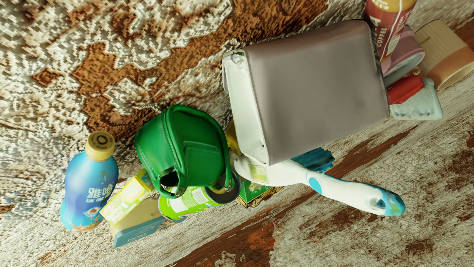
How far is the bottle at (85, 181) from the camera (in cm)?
45.9
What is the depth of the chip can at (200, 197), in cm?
62.6
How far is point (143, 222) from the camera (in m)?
0.71
